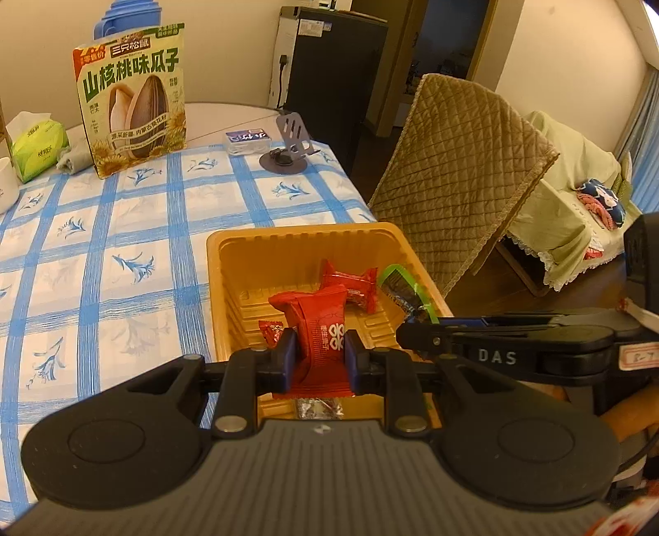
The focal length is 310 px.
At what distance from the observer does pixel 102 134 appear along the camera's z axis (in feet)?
1.251

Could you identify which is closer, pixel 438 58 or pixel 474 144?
pixel 474 144

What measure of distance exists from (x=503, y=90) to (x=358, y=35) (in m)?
1.193

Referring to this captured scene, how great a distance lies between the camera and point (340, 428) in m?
0.059

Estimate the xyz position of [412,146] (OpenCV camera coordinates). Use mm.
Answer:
(263, -331, 821)

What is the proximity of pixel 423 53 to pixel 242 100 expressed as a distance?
10.402 ft

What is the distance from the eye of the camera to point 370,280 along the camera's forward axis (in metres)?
0.339

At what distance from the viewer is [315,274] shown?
0.353 meters

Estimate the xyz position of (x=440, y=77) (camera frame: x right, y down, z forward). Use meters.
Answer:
(0.326, -0.500, 0.685)

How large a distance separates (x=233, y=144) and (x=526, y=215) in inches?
66.27

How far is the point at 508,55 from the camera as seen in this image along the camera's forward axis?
3.985ft

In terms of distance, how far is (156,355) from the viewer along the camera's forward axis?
10.24 inches

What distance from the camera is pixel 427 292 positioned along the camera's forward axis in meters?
0.297

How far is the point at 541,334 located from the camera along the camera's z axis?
0.107m

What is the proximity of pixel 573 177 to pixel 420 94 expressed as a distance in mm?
2051

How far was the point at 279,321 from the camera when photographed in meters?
0.315

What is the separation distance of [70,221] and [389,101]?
2.687 meters

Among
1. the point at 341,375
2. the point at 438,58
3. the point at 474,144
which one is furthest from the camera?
the point at 438,58

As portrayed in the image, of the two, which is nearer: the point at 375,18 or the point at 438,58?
the point at 375,18

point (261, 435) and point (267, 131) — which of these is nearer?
point (261, 435)

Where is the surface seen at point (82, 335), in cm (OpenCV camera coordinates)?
(-25.5, 8.0, 24.9)

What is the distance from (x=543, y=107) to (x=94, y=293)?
2356 mm

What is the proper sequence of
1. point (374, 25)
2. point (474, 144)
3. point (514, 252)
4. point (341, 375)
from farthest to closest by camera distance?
1. point (514, 252)
2. point (374, 25)
3. point (474, 144)
4. point (341, 375)
